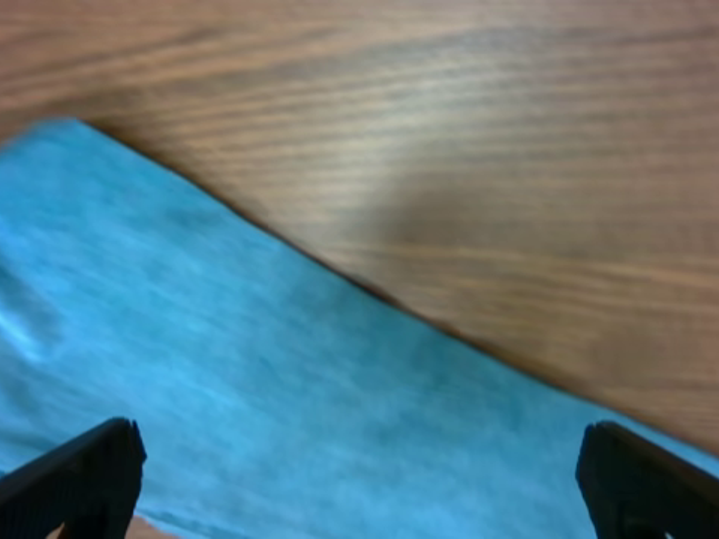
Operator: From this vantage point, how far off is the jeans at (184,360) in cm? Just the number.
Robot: 31
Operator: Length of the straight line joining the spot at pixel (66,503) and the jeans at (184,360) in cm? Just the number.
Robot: 25
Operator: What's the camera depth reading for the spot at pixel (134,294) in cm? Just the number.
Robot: 30
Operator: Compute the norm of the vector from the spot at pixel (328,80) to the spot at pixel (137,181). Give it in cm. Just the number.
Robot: 12
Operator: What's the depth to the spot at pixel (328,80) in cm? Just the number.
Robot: 27
